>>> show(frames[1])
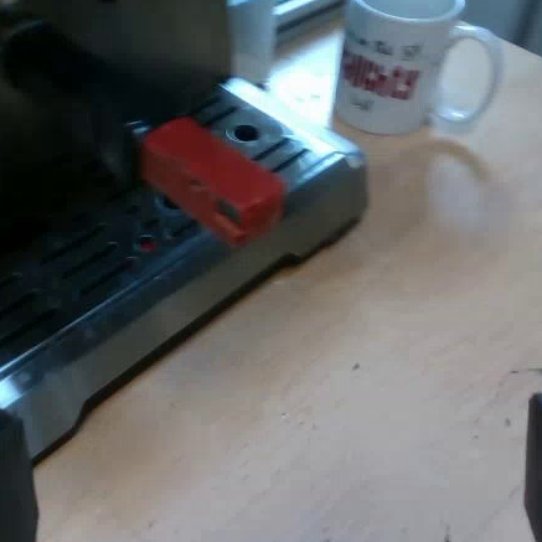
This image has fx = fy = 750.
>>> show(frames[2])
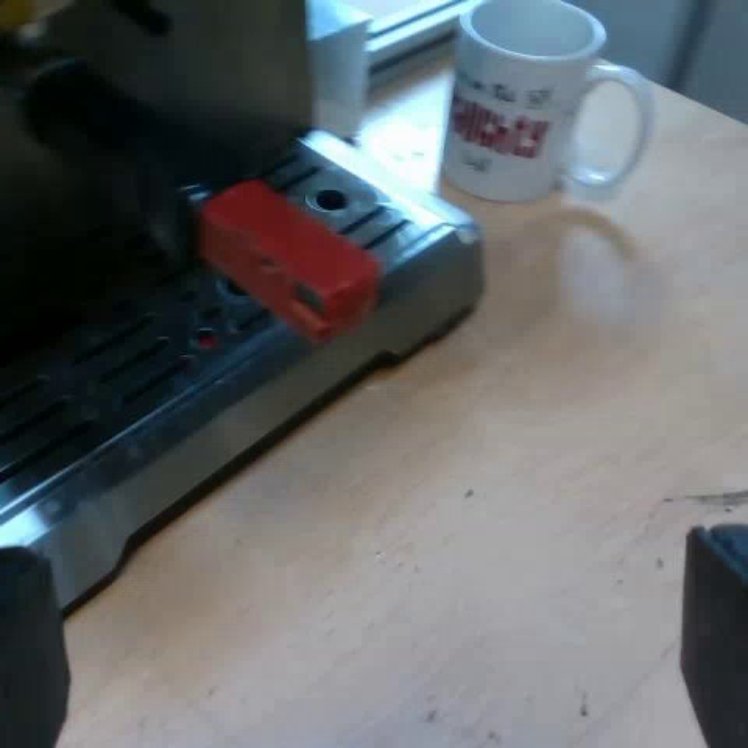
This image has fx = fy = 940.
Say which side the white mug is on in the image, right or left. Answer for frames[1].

Right

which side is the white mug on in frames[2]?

Right

